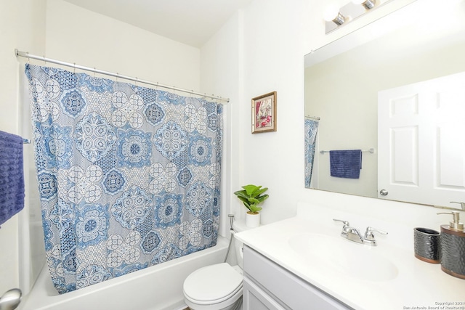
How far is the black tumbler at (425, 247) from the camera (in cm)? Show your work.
Opposite edges: (427, 228), (427, 262)
Physical span ≈ 13.0 cm
Span in pixels = 262 - 228 = 34 px
Focal length ≈ 190 px
Depth = focal length * physical span / span in pixels = 190 * 13.0 / 34 = 72.6 cm
